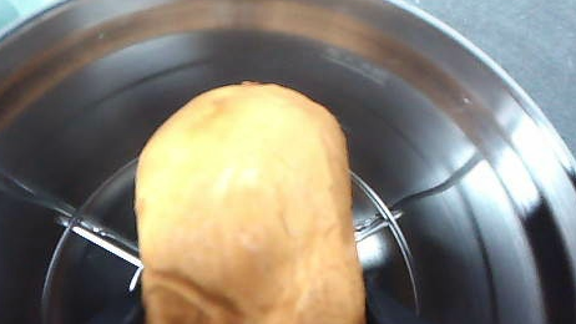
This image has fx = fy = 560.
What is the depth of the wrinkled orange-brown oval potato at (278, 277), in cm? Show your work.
Actual size: about 4.1 cm
Opposite edges: (140, 289), (362, 270)
Apparent size = sqrt((362 - 140)^2 + (289 - 270)^2) = 223 px
Depth = focal length * actual size / apparent size = 560 * 4.1 / 223 = 10.3 cm
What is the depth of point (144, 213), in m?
0.105
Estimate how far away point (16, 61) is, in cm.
11.6
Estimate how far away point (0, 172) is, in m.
0.129
